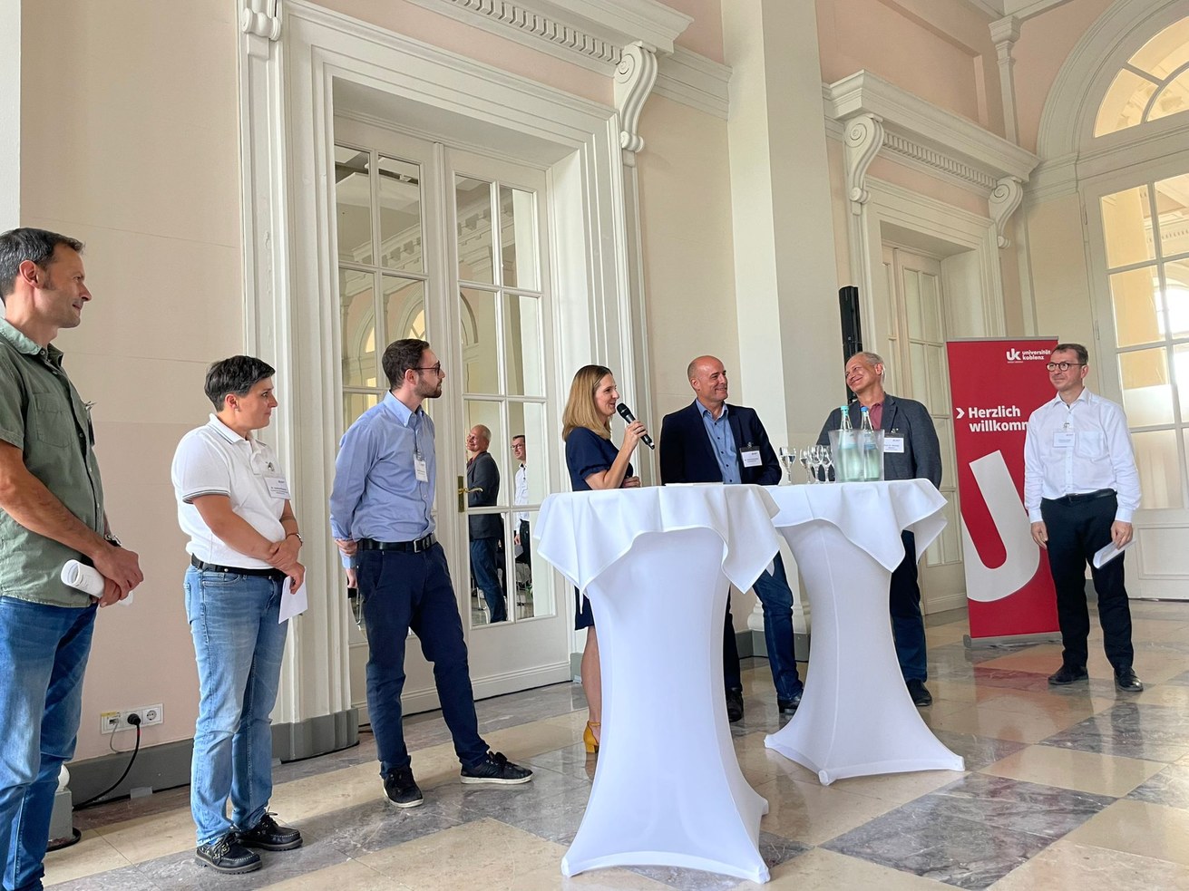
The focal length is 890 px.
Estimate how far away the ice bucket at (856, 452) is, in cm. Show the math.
Opposite edges: (831, 455), (882, 455)
Real span: about 18.3 cm
Apparent span = 882 - 831 = 51 px
Depth = focal length * real span / apparent span = 890 * 18.3 / 51 = 319.4 cm
